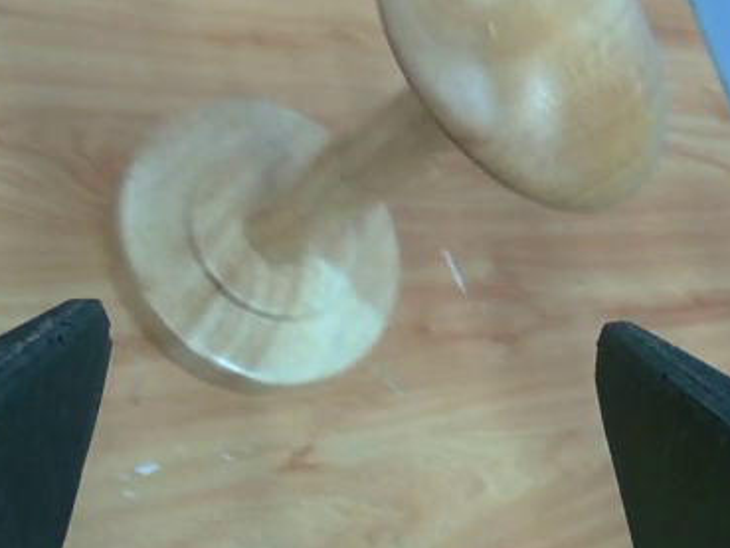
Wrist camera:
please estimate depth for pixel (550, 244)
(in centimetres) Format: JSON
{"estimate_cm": 56.9}

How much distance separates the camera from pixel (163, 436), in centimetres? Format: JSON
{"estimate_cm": 38.6}

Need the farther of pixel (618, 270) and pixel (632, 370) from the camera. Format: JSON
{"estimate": "pixel (618, 270)"}

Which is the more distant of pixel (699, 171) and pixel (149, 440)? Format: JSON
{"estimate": "pixel (699, 171)"}

